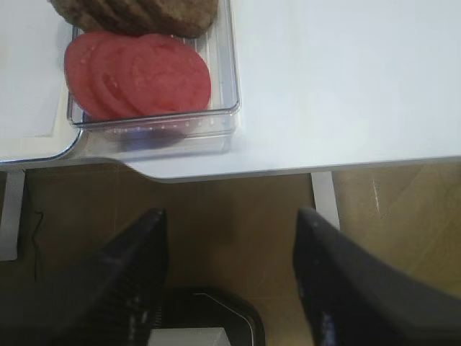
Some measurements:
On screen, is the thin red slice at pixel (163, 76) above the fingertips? Yes.
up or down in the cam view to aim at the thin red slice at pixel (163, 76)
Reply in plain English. The gripper, to aim squarely at the thin red slice at pixel (163, 76), must move in the image up.
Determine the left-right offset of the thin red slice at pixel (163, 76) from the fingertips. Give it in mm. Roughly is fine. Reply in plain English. Centering the tool tip on the thin red slice at pixel (163, 76) calls for a sideways translation of 55 mm to the left.
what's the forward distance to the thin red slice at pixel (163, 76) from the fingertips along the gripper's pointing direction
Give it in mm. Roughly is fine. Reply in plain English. Looking down the gripper's axis, the fingertips are behind the thin red slice at pixel (163, 76) by 192 mm.
